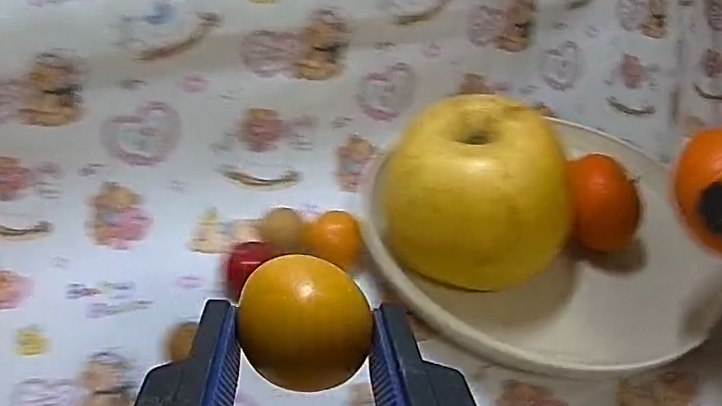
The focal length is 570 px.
Q: In this photo, which edge of the yellow apple faces toward the small tangerine near (603, 200): right or left?
Options: left | right
A: right
Q: To put a marker next to the small tangerine near (603, 200) on the side nearest the yellow apple, should it go on the right or left of the small tangerine near (603, 200) in the photo?
Options: right | left
A: left
